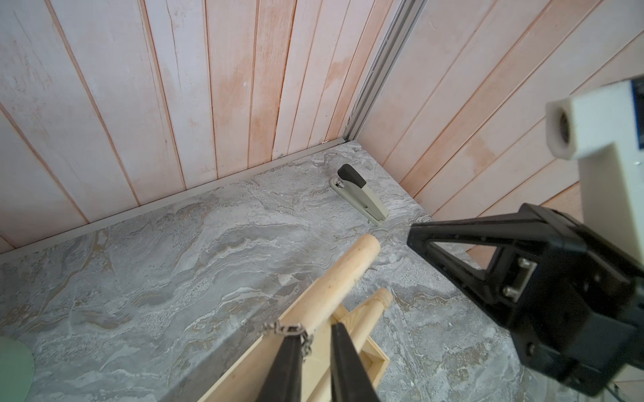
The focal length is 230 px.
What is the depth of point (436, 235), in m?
0.165
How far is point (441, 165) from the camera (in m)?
0.561
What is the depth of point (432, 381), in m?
0.361
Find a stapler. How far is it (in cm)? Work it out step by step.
Location: (350, 186)
Edges: (337, 172), (384, 219)
Apparent size = sqrt((384 - 337)**2 + (219 - 172)**2) = 66 px
Physical size ~ 14.2 cm
Depth = focal length * physical size / apparent size = 230 * 14.2 / 66 = 49.5 cm
